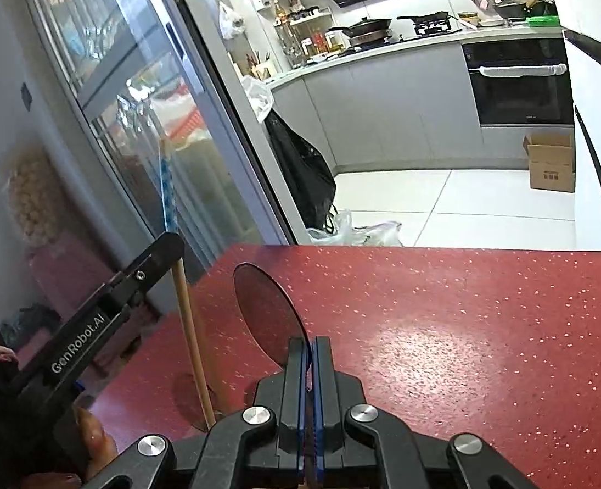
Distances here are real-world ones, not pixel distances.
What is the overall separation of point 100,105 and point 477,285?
3.279ft

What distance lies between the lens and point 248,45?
208.0 cm

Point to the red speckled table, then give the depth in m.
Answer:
(479, 339), 0.328 m

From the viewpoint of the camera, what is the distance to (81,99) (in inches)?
32.64

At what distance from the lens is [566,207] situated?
1165mm

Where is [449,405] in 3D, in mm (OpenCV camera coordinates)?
(147, 156, 281)

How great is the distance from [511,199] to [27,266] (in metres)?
2.275

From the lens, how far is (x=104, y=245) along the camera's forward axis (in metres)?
1.324

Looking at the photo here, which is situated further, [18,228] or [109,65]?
[18,228]

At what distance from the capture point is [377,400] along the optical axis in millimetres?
320

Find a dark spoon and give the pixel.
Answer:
(270, 317)

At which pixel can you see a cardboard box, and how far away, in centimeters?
(551, 163), 121.9 centimeters

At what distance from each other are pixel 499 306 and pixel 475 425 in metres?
0.157

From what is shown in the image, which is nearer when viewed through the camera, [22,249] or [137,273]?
[137,273]

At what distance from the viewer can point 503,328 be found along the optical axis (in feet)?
1.060

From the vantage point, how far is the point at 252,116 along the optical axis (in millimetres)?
582

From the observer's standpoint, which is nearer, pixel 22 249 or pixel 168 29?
pixel 168 29

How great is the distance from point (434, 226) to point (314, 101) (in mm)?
1188

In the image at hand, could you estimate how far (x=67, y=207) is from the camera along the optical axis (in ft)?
4.037

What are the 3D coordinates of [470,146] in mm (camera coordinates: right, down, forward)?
(946, -556, 1662)
